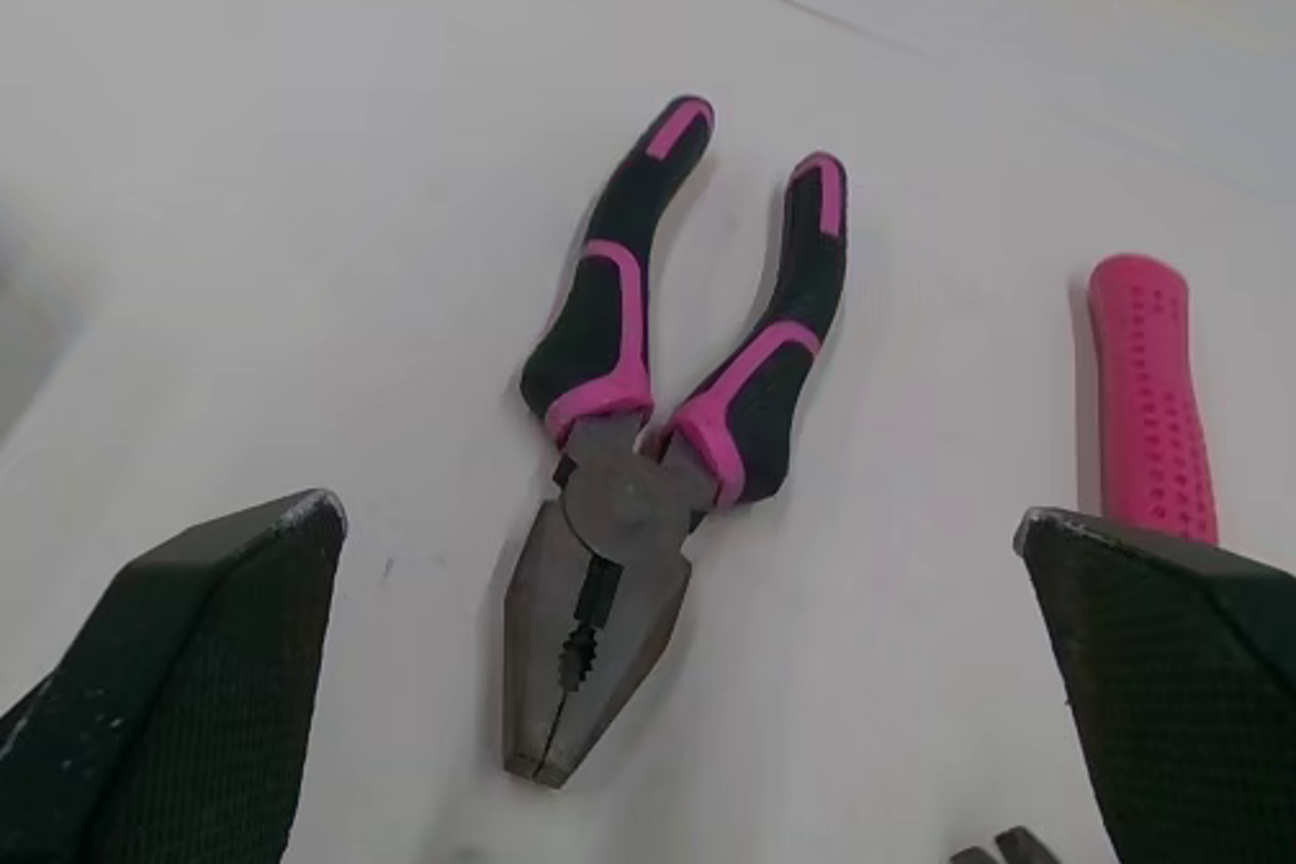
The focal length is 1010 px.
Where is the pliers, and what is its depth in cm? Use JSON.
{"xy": [595, 595], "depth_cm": 15.5}
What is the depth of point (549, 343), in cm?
18.4
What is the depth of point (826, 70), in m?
0.281
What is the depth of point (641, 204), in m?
0.206
